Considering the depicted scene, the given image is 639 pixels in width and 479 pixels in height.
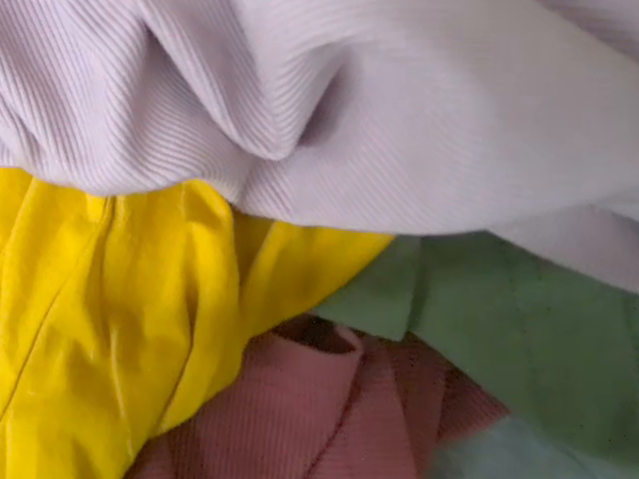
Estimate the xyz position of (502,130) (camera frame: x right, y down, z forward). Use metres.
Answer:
(0.028, -0.017, 0.116)

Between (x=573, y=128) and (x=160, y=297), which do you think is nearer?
(x=573, y=128)

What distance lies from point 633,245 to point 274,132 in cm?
7.9

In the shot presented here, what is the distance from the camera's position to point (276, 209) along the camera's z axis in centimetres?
16.0

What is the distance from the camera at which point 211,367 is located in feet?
0.489

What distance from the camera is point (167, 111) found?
0.433 ft

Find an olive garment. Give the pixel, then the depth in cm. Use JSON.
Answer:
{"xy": [576, 356], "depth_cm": 17.6}

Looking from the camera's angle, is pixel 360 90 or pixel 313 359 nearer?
pixel 360 90

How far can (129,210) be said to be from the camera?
0.502ft

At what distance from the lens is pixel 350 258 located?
0.169 m

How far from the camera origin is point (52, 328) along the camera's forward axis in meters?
0.145

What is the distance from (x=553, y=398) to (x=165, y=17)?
12.9cm

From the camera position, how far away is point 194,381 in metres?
0.148

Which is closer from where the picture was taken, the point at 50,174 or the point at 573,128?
the point at 573,128

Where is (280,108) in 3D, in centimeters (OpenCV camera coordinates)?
(-0.9, -2.5, 12.9)

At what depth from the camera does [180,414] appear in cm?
14.8

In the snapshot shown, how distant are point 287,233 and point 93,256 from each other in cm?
5.0

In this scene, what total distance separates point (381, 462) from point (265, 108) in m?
0.095
